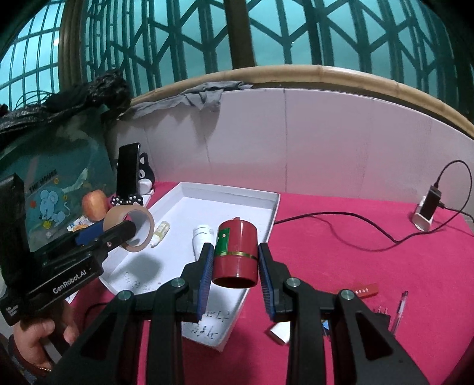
the small dark red cylindrical tin located at column 236, row 253 physical width	0.027 m
